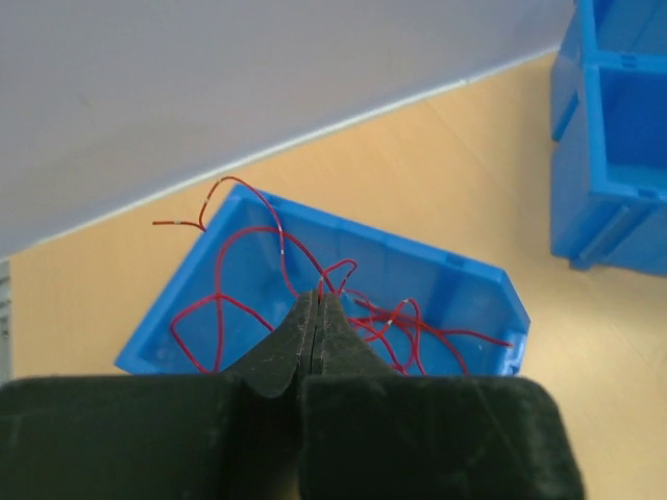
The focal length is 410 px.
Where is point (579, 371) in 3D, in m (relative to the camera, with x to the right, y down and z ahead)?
(0.200, 0.095, 0.332)

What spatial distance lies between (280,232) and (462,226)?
19.2 cm

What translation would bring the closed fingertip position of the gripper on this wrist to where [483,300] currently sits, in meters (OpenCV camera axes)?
(0.106, 0.014, 0.129)

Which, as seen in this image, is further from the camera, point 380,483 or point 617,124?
point 617,124

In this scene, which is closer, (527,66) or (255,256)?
(255,256)

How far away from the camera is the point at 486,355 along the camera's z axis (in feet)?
1.071

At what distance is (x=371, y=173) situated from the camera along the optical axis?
45.0 cm

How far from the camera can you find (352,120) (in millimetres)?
492

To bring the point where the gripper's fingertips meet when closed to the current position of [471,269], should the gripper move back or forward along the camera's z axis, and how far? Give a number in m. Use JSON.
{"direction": "forward", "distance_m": 0.111}

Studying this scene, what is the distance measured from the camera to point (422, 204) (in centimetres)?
42.5

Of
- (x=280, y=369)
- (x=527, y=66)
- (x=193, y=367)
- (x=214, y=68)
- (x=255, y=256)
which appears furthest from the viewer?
(x=527, y=66)

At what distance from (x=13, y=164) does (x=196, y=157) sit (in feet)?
0.539

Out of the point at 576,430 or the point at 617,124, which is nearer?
the point at 576,430

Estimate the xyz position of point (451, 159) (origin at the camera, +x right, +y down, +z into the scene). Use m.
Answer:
(0.128, -0.107, 0.452)

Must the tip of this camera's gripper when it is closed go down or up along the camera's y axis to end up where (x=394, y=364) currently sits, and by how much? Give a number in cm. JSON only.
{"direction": "down", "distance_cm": 7.5}

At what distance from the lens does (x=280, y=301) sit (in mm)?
377

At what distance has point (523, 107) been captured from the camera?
485 mm

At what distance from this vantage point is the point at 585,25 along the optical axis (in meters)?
0.376

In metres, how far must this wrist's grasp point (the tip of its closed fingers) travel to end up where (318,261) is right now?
0.186

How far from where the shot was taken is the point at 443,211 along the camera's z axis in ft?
1.373

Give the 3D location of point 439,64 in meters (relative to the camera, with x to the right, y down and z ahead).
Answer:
(0.123, -0.229, 0.484)

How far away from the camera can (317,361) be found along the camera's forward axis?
8.4cm

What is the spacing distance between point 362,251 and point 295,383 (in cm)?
22.8

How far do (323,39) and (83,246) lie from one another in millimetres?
329

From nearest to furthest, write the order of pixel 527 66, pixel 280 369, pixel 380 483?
pixel 380 483, pixel 280 369, pixel 527 66

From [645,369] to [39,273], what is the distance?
1.877ft

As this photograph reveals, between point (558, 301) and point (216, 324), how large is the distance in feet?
0.972
